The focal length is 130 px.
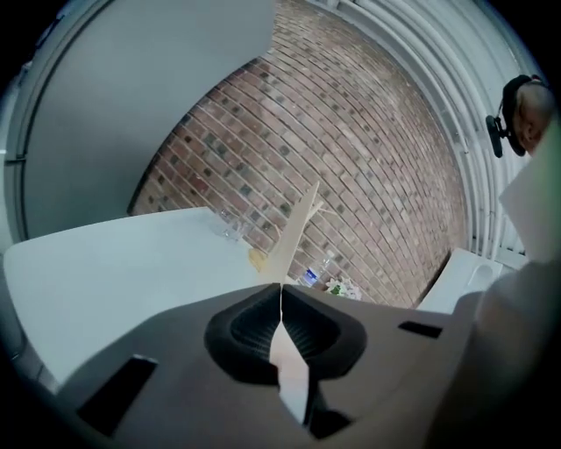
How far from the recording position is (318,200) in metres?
0.57

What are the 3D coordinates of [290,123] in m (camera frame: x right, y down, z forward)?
(0.045, -0.430, 0.502)

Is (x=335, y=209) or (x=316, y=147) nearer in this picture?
(x=316, y=147)

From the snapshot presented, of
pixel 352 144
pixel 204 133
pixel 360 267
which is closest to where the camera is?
pixel 204 133

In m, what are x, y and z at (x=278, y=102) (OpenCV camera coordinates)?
(-0.009, -0.536, 0.478)

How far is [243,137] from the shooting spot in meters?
0.50

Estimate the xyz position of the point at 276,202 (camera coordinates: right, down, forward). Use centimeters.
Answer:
(-1.6, -8.2, 56.1)

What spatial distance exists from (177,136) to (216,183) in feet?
1.04

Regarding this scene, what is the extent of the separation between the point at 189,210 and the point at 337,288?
70.5cm

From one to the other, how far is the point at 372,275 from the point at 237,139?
1.02 m

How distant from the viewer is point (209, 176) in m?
0.52

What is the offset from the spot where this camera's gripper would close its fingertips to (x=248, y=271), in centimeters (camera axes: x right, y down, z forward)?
(-10.9, 10.6, 28.9)

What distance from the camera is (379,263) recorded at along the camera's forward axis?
2.209 ft

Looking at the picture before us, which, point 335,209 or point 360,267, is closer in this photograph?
point 335,209

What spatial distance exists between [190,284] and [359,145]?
0.82 meters

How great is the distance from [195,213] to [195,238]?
138 mm

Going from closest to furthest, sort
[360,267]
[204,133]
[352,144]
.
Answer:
[204,133] → [352,144] → [360,267]

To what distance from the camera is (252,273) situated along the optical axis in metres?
0.41

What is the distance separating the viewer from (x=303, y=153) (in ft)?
1.75

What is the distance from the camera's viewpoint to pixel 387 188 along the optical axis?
593 millimetres

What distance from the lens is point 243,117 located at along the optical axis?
1.572ft

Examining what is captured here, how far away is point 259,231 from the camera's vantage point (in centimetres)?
57.8

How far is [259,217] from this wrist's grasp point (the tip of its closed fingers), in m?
0.47

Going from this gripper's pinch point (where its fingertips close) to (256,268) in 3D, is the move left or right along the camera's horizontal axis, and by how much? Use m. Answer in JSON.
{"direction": "left", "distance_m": 0.092}

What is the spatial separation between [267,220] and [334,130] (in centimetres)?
52.3

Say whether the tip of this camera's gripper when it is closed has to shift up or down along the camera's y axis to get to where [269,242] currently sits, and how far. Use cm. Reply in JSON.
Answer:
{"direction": "down", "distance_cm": 4.2}
